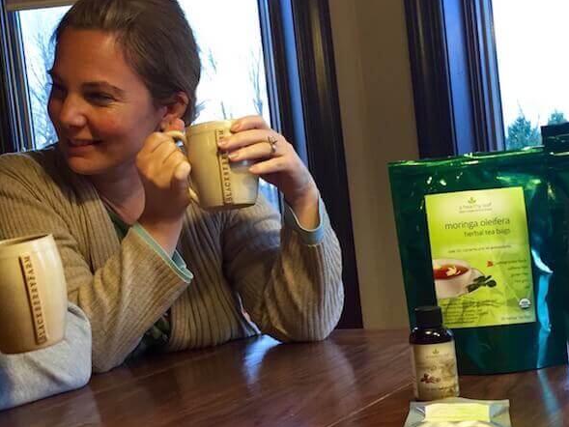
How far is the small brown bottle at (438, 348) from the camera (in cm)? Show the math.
Opposite edges: (429, 305), (437, 400)
Physical size ≈ 9.2 cm
Size in pixels = √((437 - 429)² + (400 - 305)²) = 95 px
Focal length ≈ 920 px
Distance = focal length · physical size / size in pixels = 920 · 9.2 / 95 = 89.1 cm
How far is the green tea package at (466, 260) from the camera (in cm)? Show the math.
Opposite edges: (466, 154), (496, 374)
Physical size ≈ 23.8 cm
Size in pixels = √((496 - 466)² + (374 - 154)²) = 222 px
Distance = focal length · physical size / size in pixels = 920 · 23.8 / 222 = 98.6 cm
